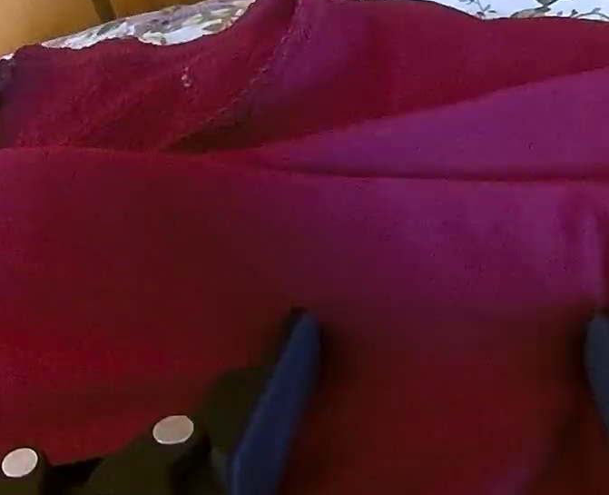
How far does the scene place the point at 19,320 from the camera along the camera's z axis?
135mm

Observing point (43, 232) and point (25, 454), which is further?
point (43, 232)

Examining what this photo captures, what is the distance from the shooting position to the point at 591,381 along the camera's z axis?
0.096 metres

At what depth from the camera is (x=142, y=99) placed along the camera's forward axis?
0.186m

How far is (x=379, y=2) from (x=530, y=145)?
0.085m

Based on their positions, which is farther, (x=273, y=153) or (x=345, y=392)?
(x=273, y=153)

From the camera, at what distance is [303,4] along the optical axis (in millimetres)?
171

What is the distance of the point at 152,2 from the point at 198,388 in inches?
11.96

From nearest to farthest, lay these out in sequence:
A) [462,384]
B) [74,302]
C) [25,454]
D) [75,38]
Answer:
1. [25,454]
2. [462,384]
3. [74,302]
4. [75,38]

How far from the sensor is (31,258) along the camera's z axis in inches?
5.42

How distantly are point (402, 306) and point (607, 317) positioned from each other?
0.139ft

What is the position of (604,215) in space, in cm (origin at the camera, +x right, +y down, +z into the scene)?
(6.4, -0.6, 10.7)

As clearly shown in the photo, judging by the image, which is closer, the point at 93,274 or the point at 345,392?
the point at 345,392

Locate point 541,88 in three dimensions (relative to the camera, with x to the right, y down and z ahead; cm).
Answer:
(5.7, -3.9, 12.4)

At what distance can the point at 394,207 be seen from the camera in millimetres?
120

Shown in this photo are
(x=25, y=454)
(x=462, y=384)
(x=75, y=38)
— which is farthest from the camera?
(x=75, y=38)

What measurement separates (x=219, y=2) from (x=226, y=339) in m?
0.199

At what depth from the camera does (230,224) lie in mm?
128

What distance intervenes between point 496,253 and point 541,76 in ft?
0.199

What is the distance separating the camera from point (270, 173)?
0.426 feet

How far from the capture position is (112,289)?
132 mm

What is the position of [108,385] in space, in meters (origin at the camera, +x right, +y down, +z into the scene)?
(-0.047, 0.032, 0.123)

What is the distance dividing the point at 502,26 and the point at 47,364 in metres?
0.159
